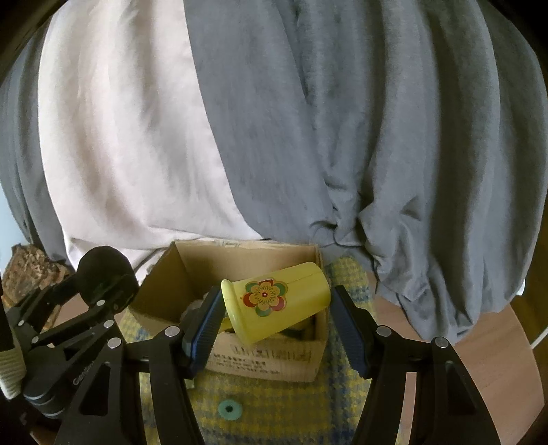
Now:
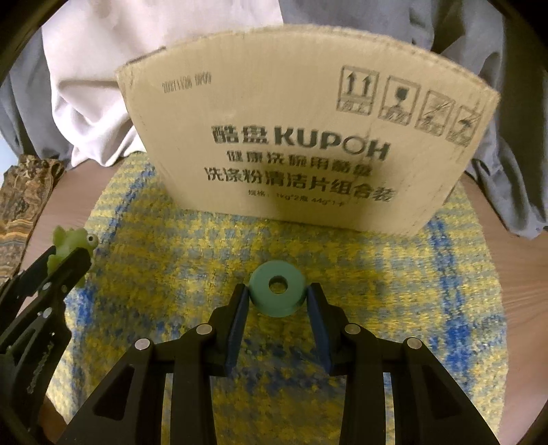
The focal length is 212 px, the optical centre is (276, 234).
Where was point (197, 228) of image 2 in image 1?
hidden
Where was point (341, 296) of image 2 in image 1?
[261, 415]
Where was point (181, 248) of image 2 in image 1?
hidden
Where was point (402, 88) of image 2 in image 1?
[258, 350]
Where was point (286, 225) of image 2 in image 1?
[233, 377]
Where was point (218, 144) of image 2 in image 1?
hidden
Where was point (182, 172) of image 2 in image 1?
hidden
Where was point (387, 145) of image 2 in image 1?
[263, 362]
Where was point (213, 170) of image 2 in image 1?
hidden
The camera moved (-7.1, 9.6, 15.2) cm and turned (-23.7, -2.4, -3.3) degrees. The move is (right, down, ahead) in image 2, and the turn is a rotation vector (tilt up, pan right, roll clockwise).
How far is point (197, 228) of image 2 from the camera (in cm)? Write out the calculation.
In image 1: hidden, so can't triangulate
Estimated depth ≈ 18.6 cm
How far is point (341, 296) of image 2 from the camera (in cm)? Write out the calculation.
In image 1: (261, 415)
Lens distortion: too large to triangulate
Estimated depth ≈ 14.7 cm
